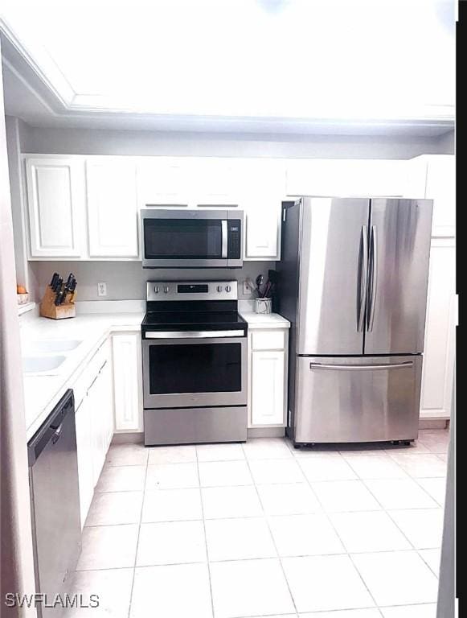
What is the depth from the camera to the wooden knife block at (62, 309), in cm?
313.3
